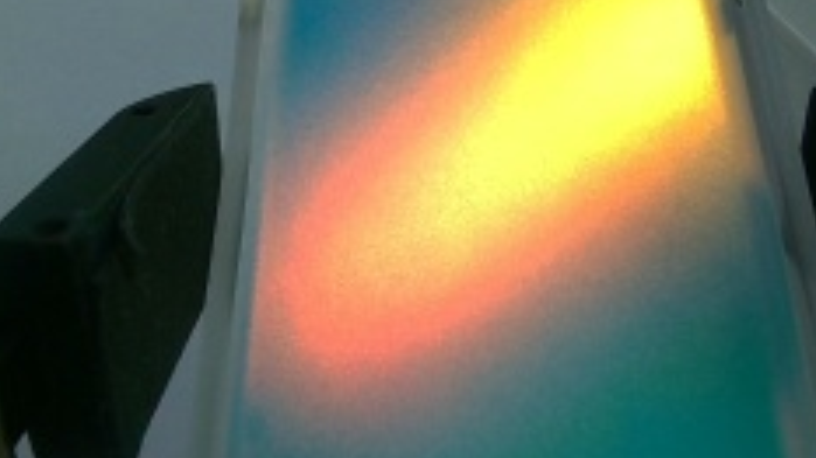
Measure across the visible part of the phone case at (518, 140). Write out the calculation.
Physical span ≈ 6.2 cm
Endpoints: (231, 138), (764, 142)
Span in the image = √((764 - 231)² + (142 - 138)²) = 533 px
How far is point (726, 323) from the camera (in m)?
0.080
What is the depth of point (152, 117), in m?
0.088
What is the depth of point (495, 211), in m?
0.086
